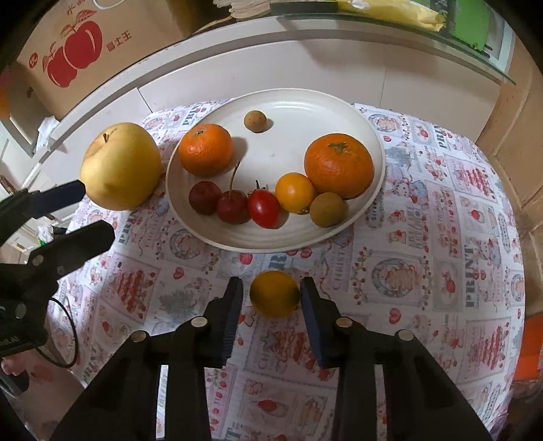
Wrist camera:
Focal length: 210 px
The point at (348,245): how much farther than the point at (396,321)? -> 3 cm.
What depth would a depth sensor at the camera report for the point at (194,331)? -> 7 cm.
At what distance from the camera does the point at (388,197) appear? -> 15 cm.
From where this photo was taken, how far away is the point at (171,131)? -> 24 cm.
